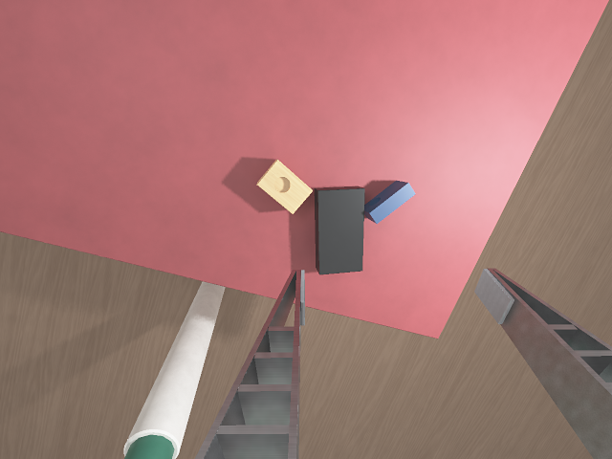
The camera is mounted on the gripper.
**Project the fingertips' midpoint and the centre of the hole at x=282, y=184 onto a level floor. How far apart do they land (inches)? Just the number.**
0.9

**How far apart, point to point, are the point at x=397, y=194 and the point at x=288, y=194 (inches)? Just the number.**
6.2

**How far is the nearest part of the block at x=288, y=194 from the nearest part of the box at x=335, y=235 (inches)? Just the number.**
0.3

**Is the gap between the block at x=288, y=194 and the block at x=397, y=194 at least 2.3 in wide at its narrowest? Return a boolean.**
true

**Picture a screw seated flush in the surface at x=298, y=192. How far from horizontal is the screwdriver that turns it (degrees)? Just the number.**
90

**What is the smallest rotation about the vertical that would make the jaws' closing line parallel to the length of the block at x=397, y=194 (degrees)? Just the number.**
37

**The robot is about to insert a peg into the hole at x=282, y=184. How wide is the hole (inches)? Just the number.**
0.9

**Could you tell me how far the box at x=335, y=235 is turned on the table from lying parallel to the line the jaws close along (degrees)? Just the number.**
89

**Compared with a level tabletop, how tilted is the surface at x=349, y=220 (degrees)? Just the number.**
0

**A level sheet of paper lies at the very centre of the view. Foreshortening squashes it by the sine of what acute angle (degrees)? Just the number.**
73

